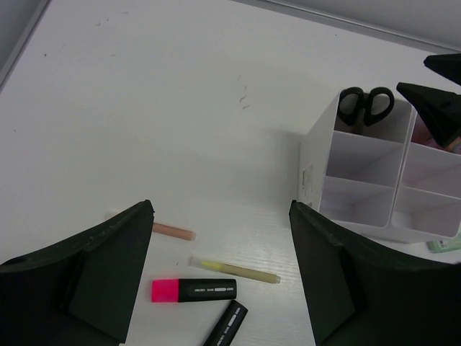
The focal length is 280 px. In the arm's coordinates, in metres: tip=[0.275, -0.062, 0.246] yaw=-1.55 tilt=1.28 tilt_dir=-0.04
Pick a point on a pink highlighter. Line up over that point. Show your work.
Pink highlighter: pixel (168, 290)
Spot straight below the gripper: (194, 258)
Offset right in the picture ~ -0.031 m
Offset up in the picture ~ -0.037 m
Picture right, in the arm's axes = (cos(yaw), sin(yaw)) = (cos(-1.55), sin(-1.55)) = (0.021, -1.000)
Picture up, in the arm's axes = (-sin(yaw), cos(yaw)) = (1.000, 0.021)
Move = offset right * picture right + offset up * picture up = -0.031 * (0.021, -1.000) + (-0.037) * (1.000, 0.021) = (-0.038, 0.030) m
Goal = tip + move = (0.275, -0.062) + (-0.038, 0.030) = (0.237, -0.032) m
Distance to move = sqrt((-0.038)**2 + 0.030**2) = 0.048 m
Lined up before moving (within 0.02 m)? 0.048 >= 0.02, so no
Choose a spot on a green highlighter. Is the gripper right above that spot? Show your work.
Green highlighter: pixel (437, 246)
Spot straight below the gripper: (194, 258)
Offset right in the picture ~ 0.357 m
Offset up in the picture ~ 0.016 m
Picture right, in the arm's axes = (cos(yaw), sin(yaw)) = (cos(-1.55), sin(-1.55)) = (0.021, -1.000)
Picture up, in the arm's axes = (-sin(yaw), cos(yaw)) = (1.000, 0.021)
Move = offset right * picture right + offset up * picture up = 0.357 * (0.021, -1.000) + 0.016 * (1.000, 0.021) = (0.023, -0.357) m
Goal = tip + move = (0.275, -0.062) + (0.023, -0.357) = (0.298, -0.419) m
Distance to move = sqrt(0.023**2 + (-0.357)**2) = 0.358 m
Lined up (within 0.02 m)? 0.358 >= 0.02, so no
